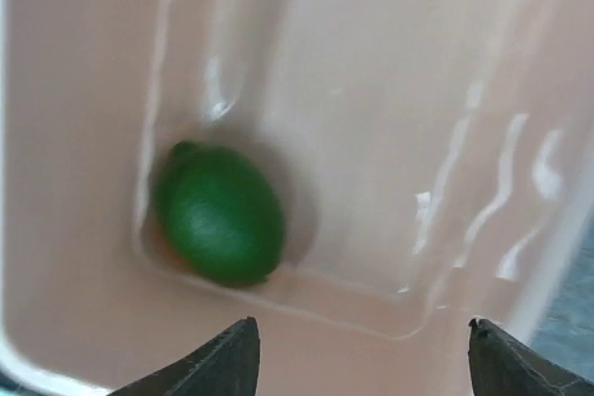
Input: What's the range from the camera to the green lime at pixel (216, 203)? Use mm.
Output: About 272 mm
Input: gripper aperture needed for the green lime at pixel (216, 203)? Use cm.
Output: About 7.6 cm
